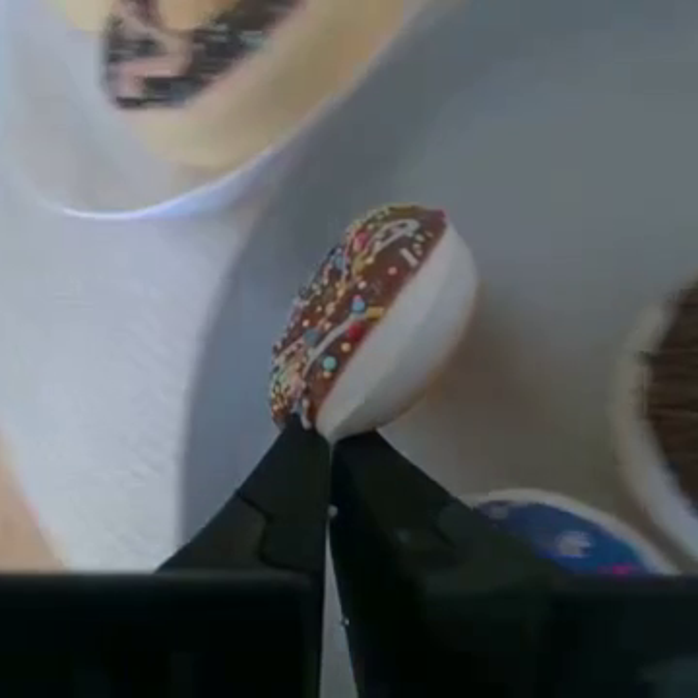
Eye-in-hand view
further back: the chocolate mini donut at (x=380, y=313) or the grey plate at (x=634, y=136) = The grey plate.
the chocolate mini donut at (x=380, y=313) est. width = 0.04 meters.
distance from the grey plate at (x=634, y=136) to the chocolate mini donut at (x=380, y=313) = 0.06 meters.
